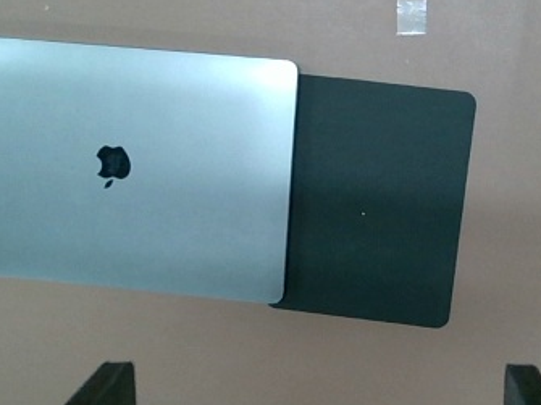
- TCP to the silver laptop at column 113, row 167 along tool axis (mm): 376
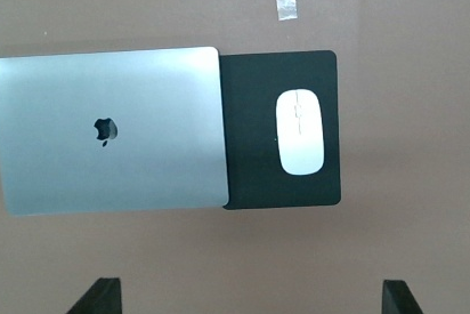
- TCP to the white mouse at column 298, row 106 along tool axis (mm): 421
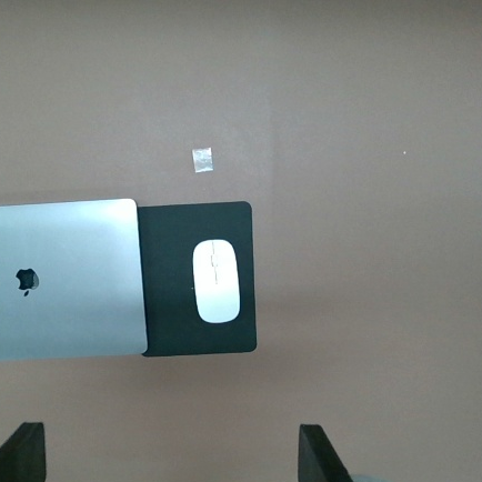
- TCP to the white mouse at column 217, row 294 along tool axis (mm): 424
